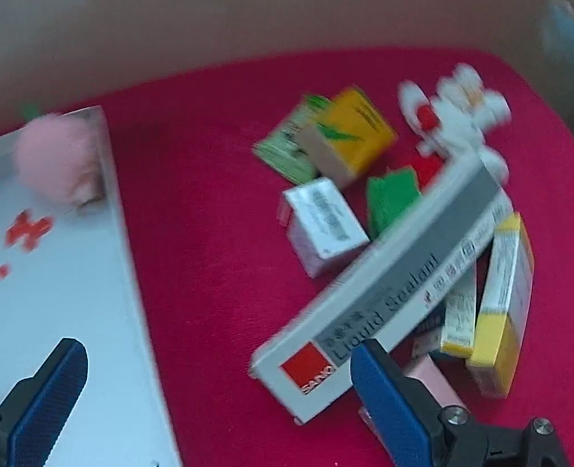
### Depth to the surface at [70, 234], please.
204 millimeters

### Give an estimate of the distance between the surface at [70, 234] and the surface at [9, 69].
175 millimeters

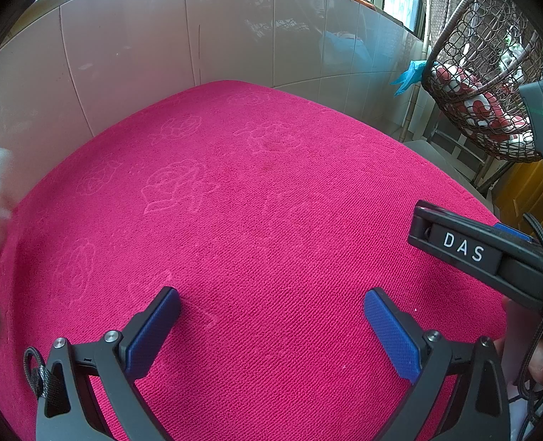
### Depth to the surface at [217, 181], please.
174 millimeters

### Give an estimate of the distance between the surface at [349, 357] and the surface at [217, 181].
157 millimeters

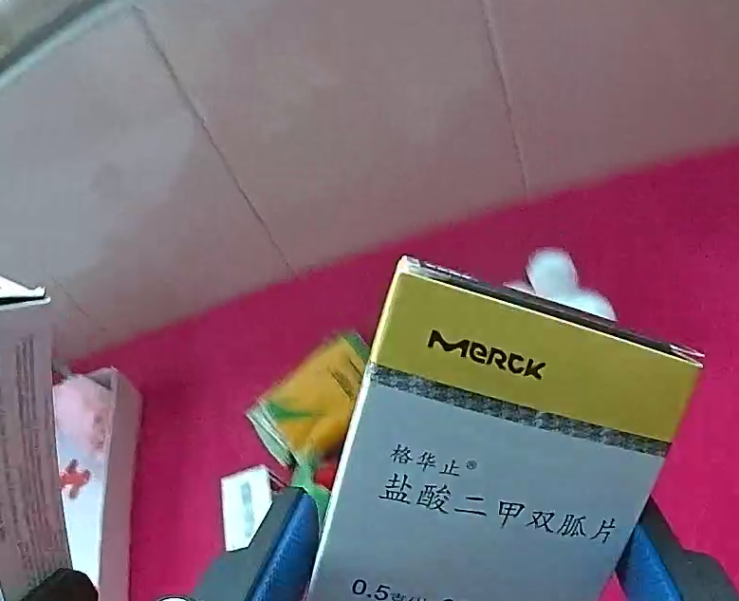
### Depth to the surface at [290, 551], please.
99 millimeters

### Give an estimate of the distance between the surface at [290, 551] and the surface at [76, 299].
463 millimeters

